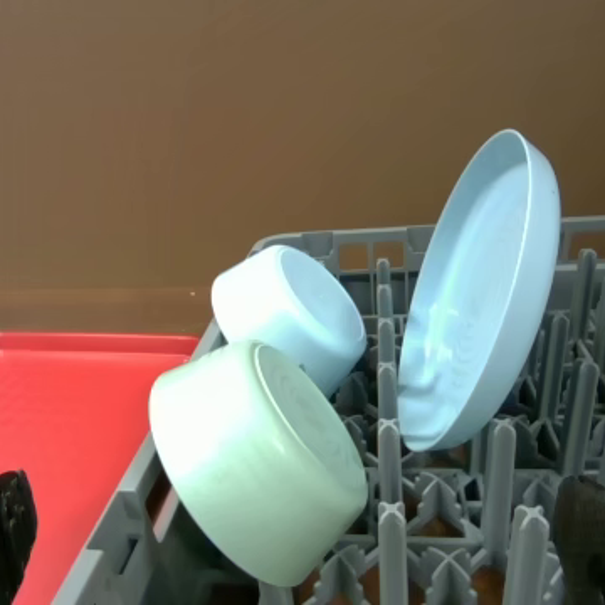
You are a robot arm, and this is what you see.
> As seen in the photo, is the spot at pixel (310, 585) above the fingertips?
no
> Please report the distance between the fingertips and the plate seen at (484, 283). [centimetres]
27.7
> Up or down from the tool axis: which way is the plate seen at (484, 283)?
down
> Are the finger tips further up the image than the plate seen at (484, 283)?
no
